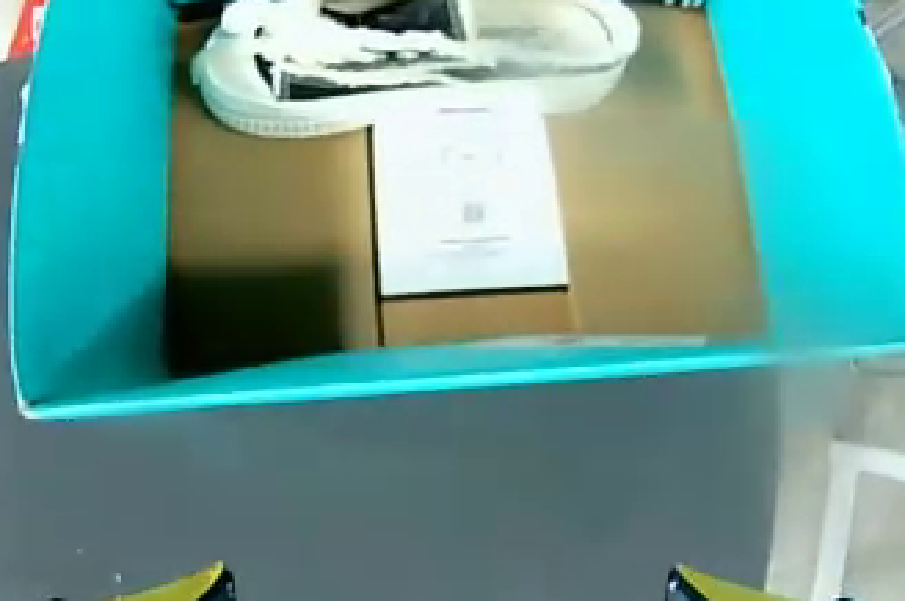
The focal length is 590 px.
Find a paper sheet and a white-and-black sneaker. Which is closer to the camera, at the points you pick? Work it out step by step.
Paper sheet: at (467, 191), depth ~ 34.3 cm
White-and-black sneaker: at (412, 31), depth ~ 28.0 cm
Depths: 28.0 < 34.3
Answer: white-and-black sneaker
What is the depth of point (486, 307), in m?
0.345
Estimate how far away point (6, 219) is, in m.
0.345
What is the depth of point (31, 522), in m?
0.348
